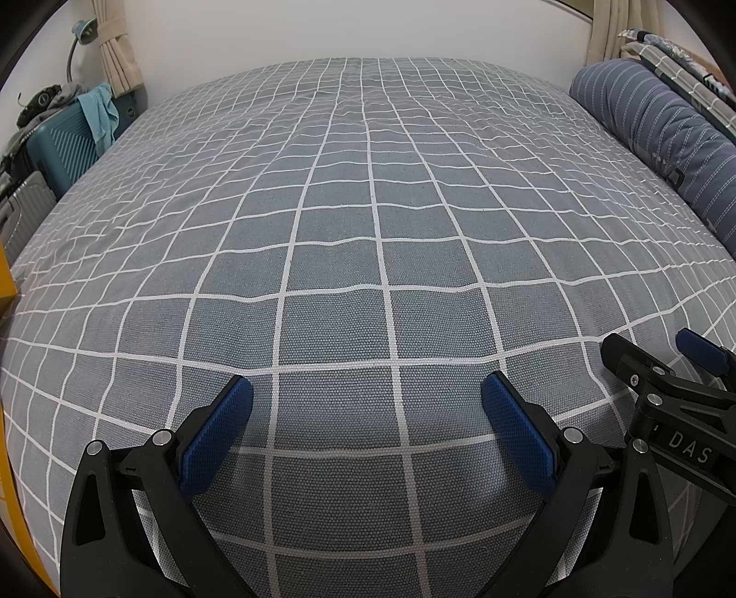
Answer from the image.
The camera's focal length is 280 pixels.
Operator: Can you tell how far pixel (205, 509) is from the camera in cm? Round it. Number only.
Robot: 7
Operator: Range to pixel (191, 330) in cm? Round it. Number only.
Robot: 12
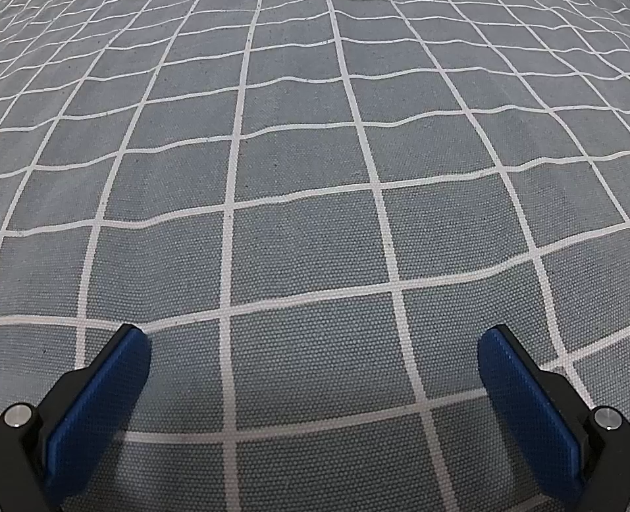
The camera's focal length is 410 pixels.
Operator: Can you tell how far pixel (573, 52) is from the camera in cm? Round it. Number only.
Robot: 23
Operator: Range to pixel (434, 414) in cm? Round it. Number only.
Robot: 10
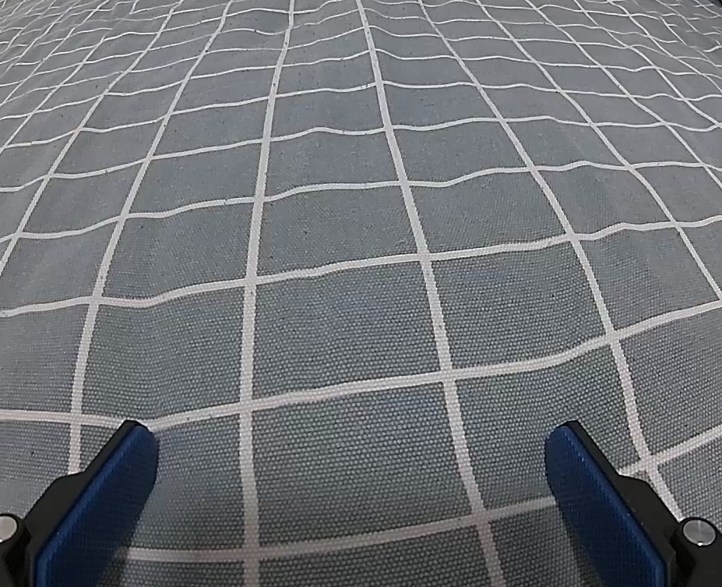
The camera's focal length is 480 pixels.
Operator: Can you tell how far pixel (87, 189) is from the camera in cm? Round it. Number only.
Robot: 17
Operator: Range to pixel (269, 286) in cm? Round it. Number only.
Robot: 14
